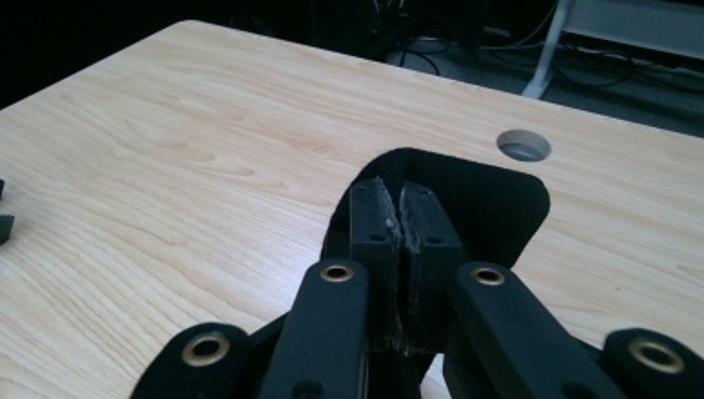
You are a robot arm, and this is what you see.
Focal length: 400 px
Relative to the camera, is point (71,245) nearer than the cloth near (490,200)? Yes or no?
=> no
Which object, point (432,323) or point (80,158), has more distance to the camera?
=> point (80,158)
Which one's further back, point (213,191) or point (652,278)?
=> point (213,191)
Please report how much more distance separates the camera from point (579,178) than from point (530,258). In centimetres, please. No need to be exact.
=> about 5 cm
